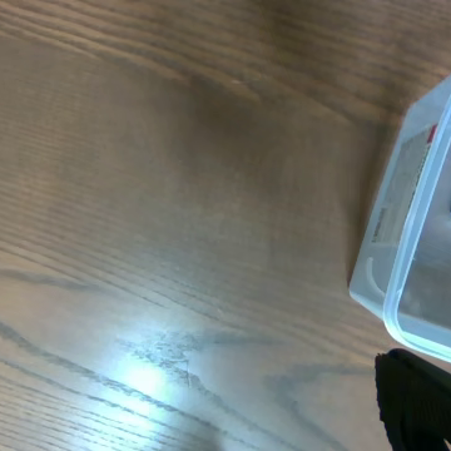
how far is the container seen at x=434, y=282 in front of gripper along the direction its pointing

194 millimeters.

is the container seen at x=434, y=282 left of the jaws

No.

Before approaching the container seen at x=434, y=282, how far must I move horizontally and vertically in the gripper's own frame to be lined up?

Right 197 millimeters / down 106 millimeters.

